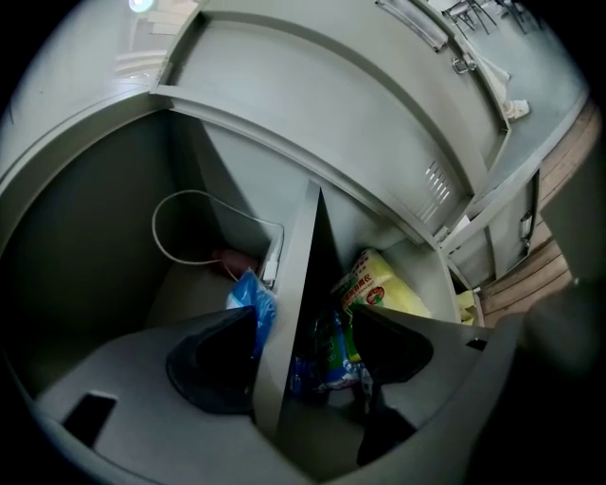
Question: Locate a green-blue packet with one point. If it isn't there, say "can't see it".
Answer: <326, 356>

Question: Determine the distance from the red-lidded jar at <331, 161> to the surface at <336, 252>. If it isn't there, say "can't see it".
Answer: can't see it

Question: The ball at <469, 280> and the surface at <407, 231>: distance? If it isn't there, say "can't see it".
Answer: can't see it

